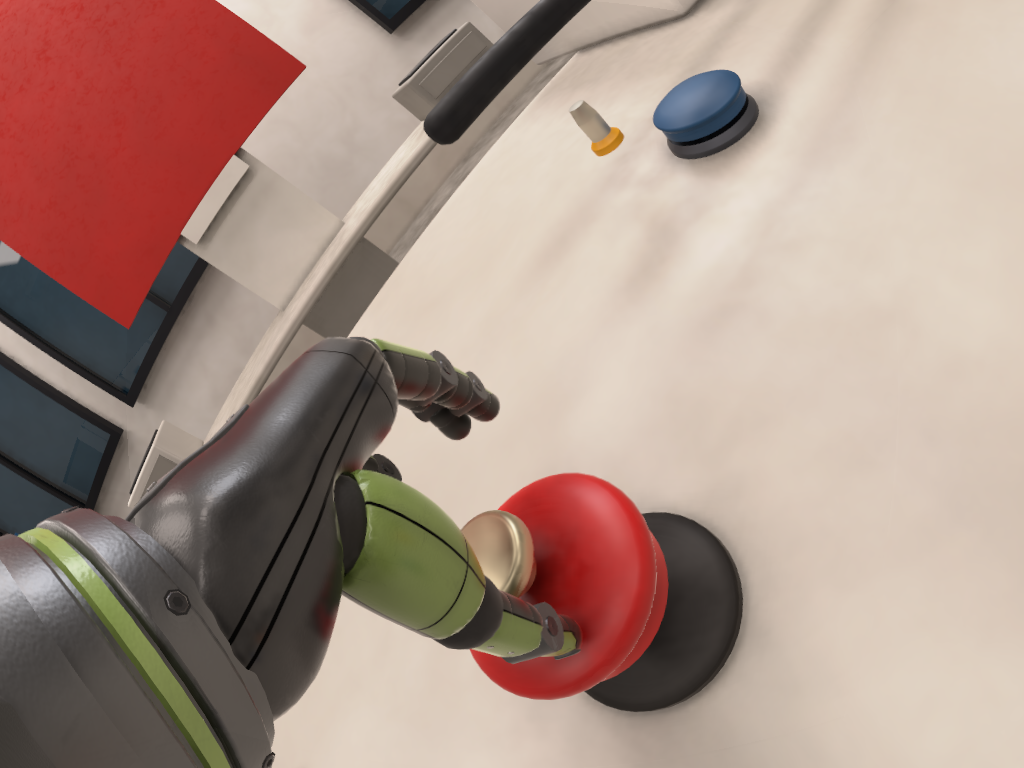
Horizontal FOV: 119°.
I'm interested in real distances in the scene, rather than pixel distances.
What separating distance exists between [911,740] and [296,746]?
0.563m

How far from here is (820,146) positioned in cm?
32.0

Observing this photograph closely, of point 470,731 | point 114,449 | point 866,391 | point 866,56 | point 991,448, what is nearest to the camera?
point 991,448

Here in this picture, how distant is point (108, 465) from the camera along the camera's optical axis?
338.7cm

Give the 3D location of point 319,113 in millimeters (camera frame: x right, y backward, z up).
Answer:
(-1591, -3424, 2236)

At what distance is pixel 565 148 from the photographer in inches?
25.93

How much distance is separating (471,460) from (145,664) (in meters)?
0.407

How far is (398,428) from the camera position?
0.580 m

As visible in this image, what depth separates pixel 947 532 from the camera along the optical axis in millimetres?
158

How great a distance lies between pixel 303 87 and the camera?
10.746 feet

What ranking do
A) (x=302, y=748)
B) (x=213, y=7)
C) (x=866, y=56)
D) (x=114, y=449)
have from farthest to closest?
(x=114, y=449) > (x=213, y=7) > (x=302, y=748) > (x=866, y=56)

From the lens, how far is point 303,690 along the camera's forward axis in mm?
70

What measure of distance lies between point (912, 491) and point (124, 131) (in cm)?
220.1

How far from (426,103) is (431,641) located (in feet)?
5.924

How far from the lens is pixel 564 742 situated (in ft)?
0.789

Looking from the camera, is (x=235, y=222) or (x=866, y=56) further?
(x=235, y=222)

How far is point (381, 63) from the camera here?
11.391 ft

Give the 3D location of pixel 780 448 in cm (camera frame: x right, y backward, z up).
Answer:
(15.2, -24.8, -3.7)

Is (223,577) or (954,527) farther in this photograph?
(954,527)

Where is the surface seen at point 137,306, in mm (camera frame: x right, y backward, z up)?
(-1464, -1517, 303)

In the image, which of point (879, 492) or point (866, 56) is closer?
point (879, 492)

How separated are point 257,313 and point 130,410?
1536mm

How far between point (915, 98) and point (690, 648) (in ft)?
1.466
